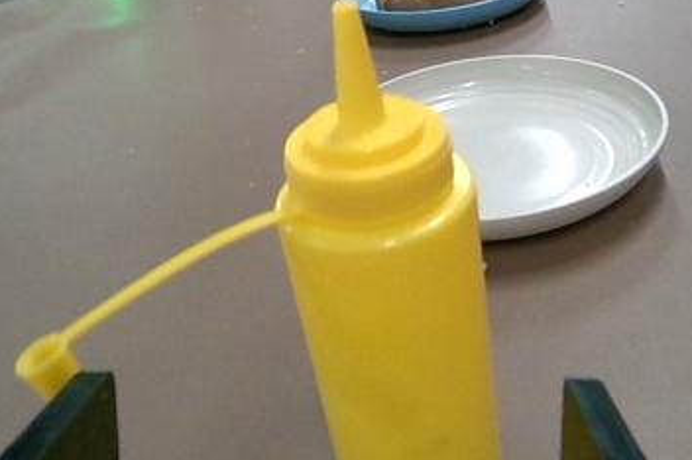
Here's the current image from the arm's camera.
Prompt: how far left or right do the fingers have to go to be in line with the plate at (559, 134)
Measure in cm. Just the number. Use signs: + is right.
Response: 11.0

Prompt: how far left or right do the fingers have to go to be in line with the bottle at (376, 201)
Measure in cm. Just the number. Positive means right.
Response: 0.7

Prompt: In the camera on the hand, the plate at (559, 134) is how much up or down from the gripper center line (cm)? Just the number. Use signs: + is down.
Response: -1.6

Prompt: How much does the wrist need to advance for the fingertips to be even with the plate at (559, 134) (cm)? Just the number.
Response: 29.0

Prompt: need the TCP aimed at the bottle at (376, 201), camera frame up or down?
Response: up

